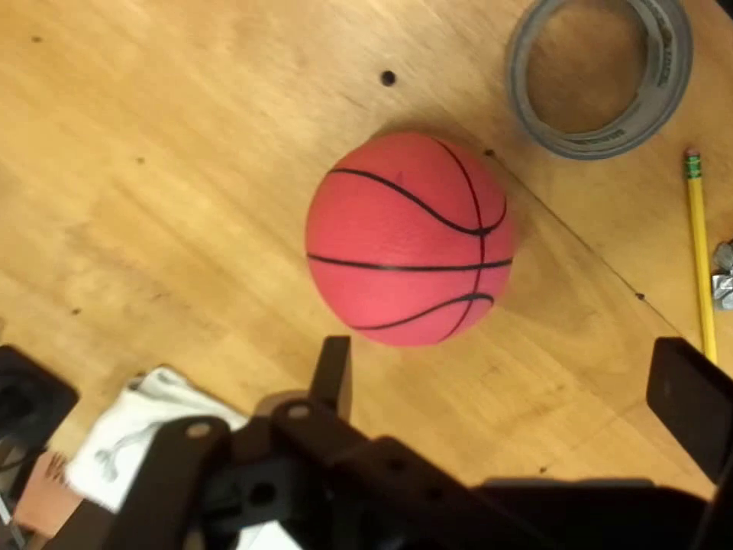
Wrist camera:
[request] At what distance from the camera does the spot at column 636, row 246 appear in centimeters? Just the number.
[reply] 36.3
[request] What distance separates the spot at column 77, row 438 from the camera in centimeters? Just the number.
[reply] 51.5
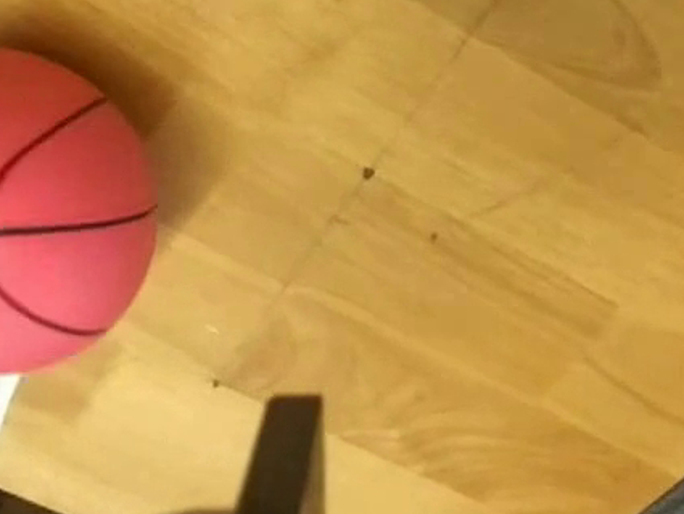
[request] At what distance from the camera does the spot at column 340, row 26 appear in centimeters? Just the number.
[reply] 45.5
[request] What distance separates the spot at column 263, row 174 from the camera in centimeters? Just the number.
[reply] 50.6
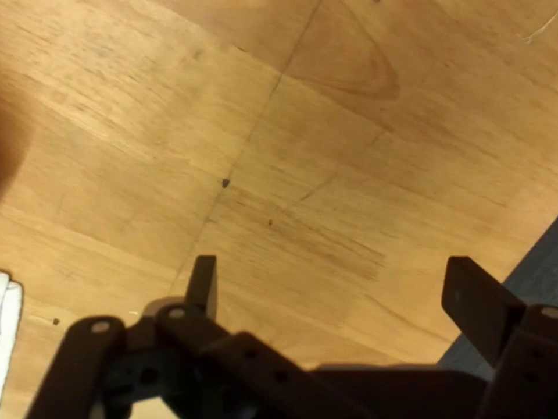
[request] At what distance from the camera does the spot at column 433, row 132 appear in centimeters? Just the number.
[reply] 28.9
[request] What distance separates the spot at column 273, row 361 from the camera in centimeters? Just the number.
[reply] 8.9
